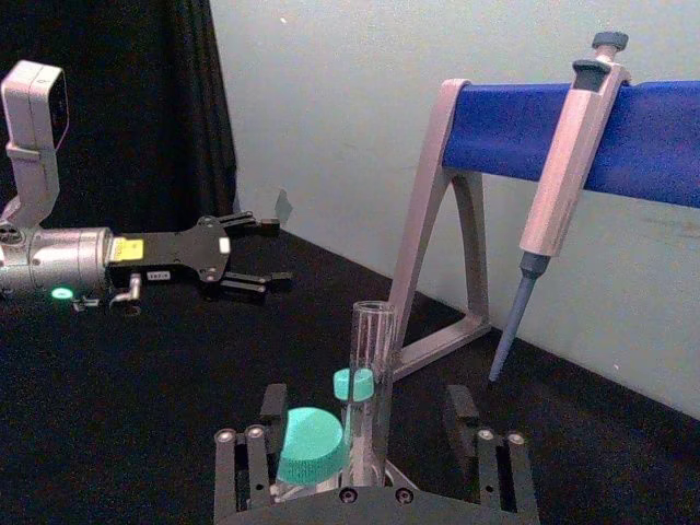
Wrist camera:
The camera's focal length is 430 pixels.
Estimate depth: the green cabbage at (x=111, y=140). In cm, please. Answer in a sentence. I can't answer that: there isn't a green cabbage in the photo.
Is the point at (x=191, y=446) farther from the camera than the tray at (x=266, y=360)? I'd need a view that shows the tray, and this one doesn't.
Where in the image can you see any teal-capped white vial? (x=308, y=443)
